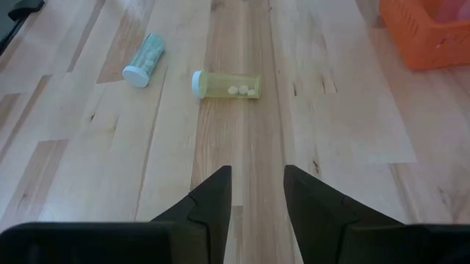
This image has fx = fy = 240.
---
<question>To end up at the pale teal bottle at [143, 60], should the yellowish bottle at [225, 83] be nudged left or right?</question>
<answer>left</answer>
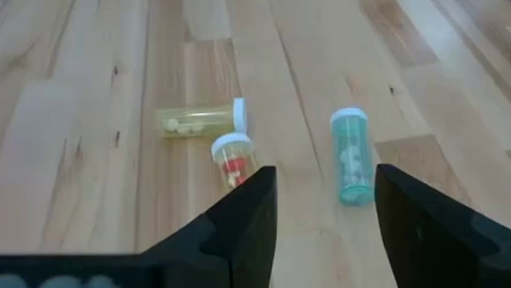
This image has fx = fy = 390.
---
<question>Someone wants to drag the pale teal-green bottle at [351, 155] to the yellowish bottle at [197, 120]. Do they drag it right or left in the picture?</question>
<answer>left</answer>
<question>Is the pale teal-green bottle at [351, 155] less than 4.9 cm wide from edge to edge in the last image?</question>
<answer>yep</answer>
